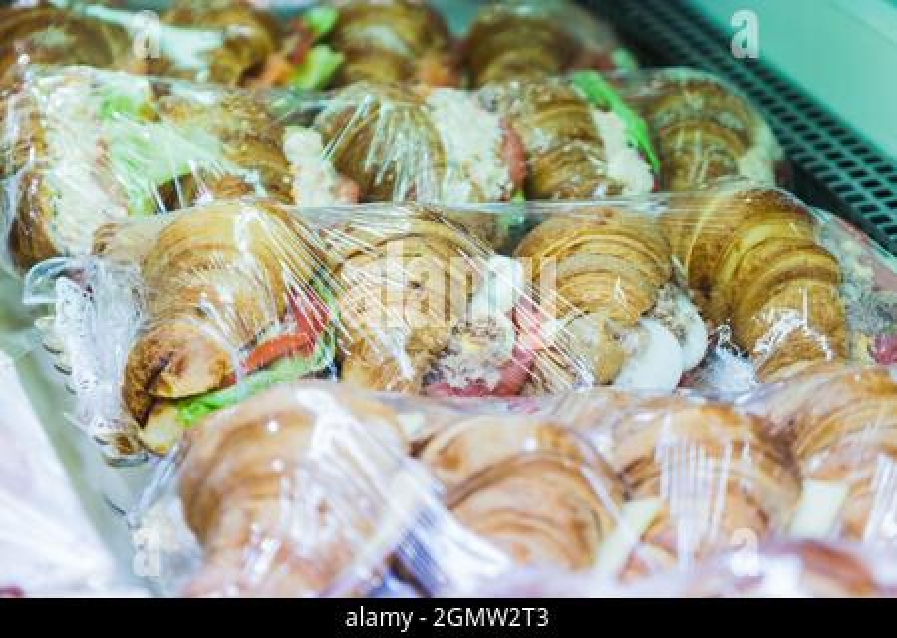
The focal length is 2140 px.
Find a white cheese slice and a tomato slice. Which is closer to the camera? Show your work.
White cheese slice: pixel (626, 535), depth ~ 83.2 cm
Tomato slice: pixel (292, 337), depth ~ 97.3 cm
Compare the depths: 83.2 < 97.3
Answer: white cheese slice
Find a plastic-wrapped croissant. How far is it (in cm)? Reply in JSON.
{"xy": [216, 312], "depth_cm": 96.8}
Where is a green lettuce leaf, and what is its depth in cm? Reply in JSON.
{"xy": [258, 381], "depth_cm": 96.4}
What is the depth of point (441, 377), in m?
0.970
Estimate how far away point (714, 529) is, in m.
0.836
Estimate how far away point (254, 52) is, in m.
1.282
